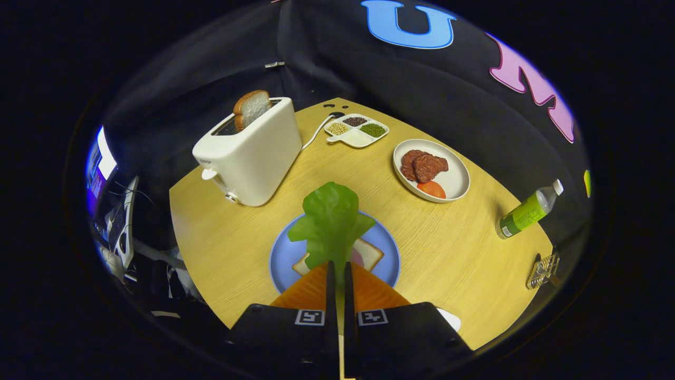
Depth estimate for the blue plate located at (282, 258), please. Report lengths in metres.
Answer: about 0.246 metres
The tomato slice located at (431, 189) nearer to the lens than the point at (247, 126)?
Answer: no
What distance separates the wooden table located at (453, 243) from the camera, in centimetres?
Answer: about 27.9 centimetres
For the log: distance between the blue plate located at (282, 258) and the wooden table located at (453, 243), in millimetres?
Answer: about 316 millimetres
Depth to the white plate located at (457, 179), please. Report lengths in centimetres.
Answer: about 35.9 centimetres
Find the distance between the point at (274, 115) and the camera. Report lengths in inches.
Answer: about 10.3 inches
